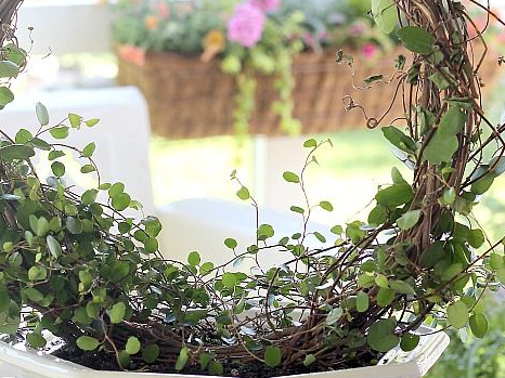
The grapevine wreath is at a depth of 1.14 metres.
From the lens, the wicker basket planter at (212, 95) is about 3.09 metres away.
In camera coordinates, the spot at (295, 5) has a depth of 3.15 metres.
